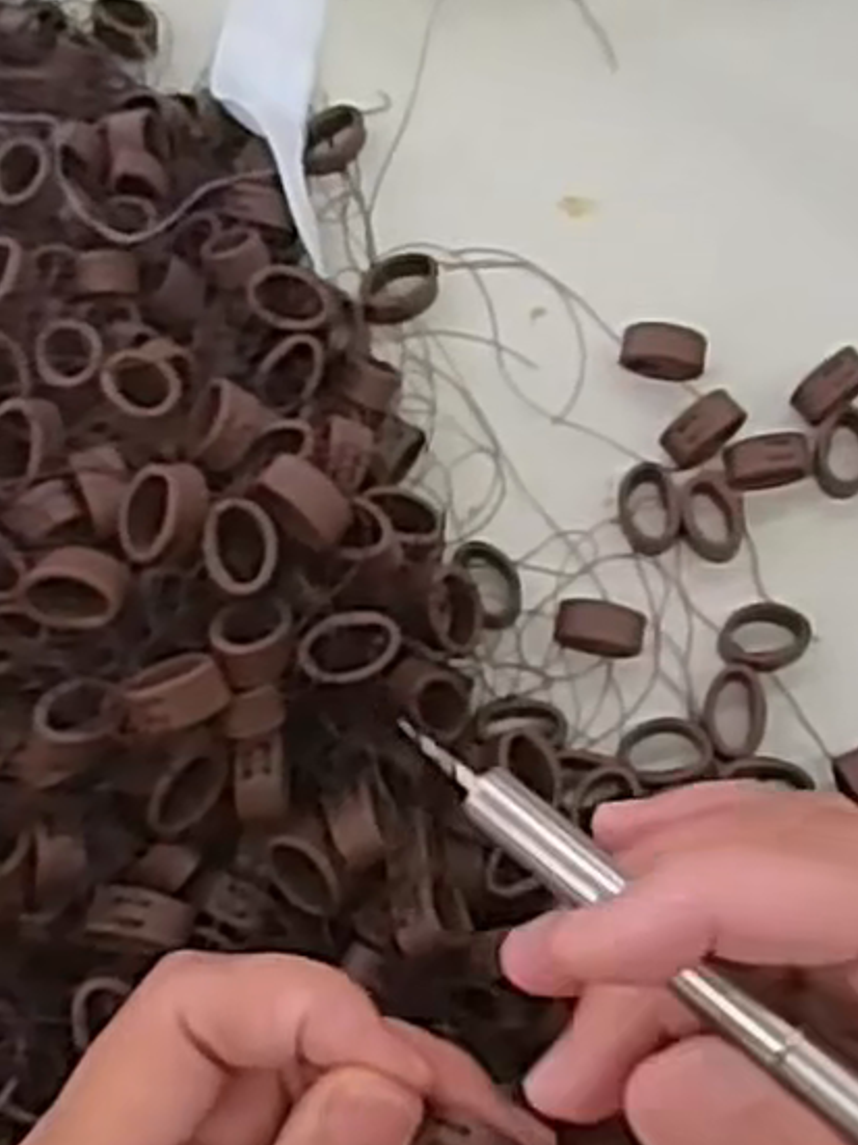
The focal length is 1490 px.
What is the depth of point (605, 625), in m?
0.346
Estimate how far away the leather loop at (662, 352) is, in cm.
37.3
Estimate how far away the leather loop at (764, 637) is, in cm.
34.9
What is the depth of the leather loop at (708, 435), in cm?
36.3
